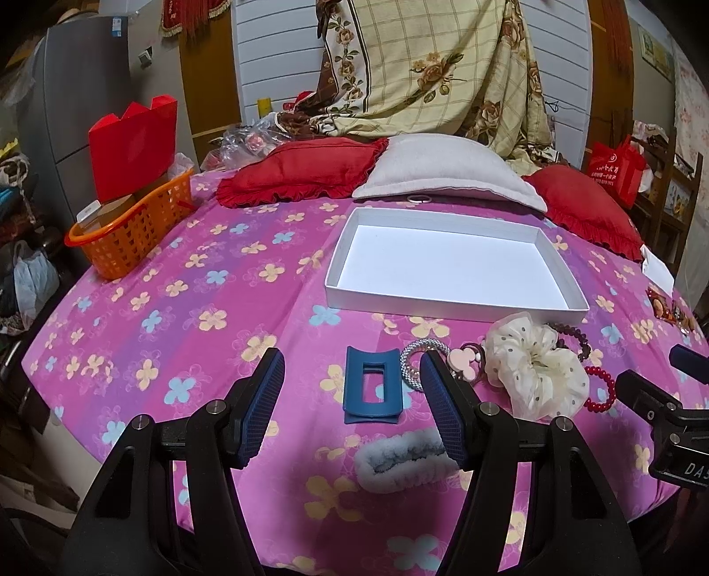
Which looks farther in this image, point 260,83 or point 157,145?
point 260,83

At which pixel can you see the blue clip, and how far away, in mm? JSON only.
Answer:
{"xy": [371, 387], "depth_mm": 240}

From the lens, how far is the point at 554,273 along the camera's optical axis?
33.8 centimetres

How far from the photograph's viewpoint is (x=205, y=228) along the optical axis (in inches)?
19.71

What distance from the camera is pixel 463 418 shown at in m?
0.071

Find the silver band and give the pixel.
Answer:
(414,363)

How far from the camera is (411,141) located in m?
0.573

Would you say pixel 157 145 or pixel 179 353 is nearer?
pixel 179 353

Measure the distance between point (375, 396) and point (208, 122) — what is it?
1513mm

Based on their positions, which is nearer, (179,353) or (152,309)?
(179,353)

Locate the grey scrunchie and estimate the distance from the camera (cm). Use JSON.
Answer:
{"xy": [399, 461], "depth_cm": 15.5}

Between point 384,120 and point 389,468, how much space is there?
106.5 centimetres

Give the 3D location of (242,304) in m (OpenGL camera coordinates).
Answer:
(-0.139, -0.018, -0.331)

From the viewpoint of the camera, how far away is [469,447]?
63 millimetres

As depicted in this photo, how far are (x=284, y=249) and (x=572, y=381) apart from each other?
42.3 cm

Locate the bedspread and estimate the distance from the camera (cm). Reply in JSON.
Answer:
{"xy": [177, 319], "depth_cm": 31.2}

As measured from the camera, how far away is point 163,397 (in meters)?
0.226

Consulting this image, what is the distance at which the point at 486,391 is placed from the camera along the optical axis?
22.4 cm

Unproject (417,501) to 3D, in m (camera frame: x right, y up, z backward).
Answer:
(0.050, -0.161, -0.157)

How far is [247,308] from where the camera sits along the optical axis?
324mm

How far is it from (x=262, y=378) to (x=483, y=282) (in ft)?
1.069
